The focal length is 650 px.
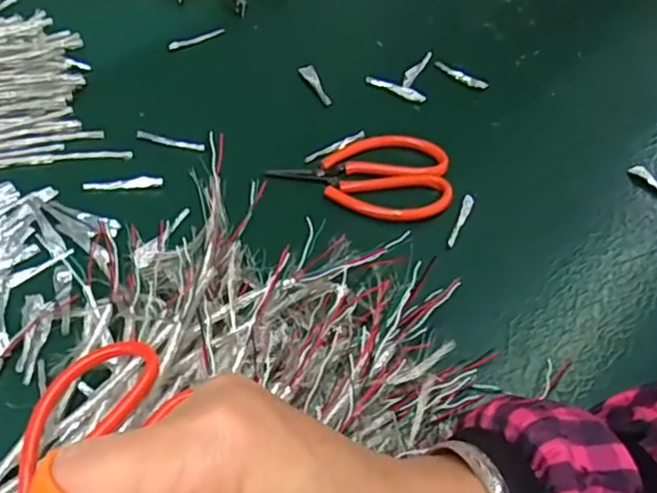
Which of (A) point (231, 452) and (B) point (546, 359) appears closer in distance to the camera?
(A) point (231, 452)

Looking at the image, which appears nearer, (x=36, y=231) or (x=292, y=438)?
(x=292, y=438)

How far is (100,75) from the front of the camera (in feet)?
1.501

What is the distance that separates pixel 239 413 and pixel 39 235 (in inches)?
9.68

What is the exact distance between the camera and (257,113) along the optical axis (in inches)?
17.79

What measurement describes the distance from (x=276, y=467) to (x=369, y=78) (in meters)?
0.370

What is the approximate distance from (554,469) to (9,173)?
0.352 meters

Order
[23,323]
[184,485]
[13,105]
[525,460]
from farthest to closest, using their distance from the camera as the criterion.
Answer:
[13,105], [23,323], [525,460], [184,485]

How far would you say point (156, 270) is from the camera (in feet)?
1.184

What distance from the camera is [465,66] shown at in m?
0.502

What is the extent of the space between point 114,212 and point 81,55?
0.152 metres

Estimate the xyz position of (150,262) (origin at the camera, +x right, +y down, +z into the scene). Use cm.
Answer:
(-9.9, 0.9, 36.3)

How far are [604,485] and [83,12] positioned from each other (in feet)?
1.582

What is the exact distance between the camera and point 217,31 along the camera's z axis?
511 millimetres

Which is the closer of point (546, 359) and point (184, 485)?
point (184, 485)

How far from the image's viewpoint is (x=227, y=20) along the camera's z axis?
52.4 centimetres

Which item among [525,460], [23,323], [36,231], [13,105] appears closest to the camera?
[525,460]

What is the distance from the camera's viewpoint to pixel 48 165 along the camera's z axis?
0.409 m

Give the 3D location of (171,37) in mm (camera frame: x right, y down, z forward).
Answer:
(-120, -160, 499)

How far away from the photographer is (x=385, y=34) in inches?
20.68

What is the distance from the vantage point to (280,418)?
0.179 metres

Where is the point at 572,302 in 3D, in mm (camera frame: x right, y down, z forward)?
(137, 32, 365)

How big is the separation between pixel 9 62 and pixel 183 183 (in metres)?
0.147
